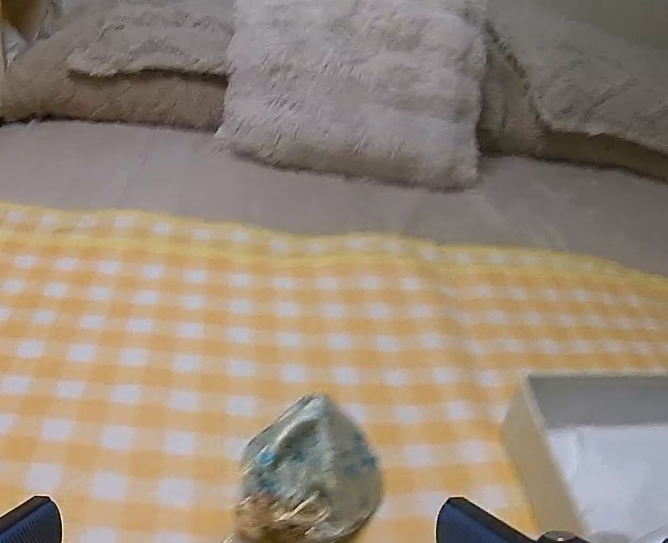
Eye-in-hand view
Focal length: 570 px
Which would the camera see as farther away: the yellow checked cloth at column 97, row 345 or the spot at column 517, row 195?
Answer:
the spot at column 517, row 195
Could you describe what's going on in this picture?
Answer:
A gripper's dark fingertips reach in over a yellow and white checked cloth spread on what looks like a bed. A small, shiny, pale fabric bundle with blue spots lies between them, and an open white box sits to the right. Fluffy, pale cushions are lined up at the back.
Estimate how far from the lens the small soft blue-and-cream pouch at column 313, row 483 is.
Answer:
approximately 279 millimeters
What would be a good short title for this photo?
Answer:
Little pouch on a checked cloth
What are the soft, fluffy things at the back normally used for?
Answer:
They are cushions, used for resting against and for decoration.
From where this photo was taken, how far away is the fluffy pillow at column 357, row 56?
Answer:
approximately 704 millimeters
